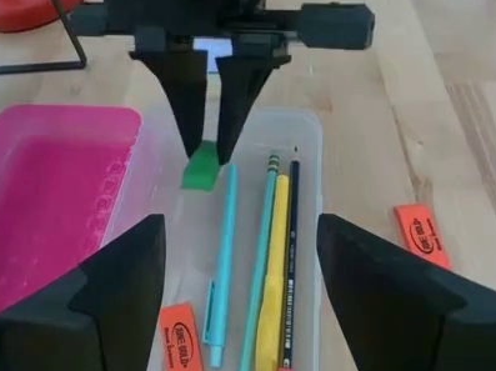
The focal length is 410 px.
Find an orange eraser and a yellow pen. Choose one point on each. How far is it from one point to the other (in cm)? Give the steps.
Orange eraser: at (176, 320), depth ≈ 23.6 cm
Yellow pen: at (269, 330), depth ≈ 22.5 cm
Gap in the image plane ≈ 5.2 cm
Depth gap = 23.6 − 22.5 = 1.1 cm
Distance = √(gap in the image plane² + depth gap²) = √(5.2² + 1.1²) = 5.3 cm
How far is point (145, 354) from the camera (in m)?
0.086
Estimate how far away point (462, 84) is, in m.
0.330
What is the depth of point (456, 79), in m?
0.334
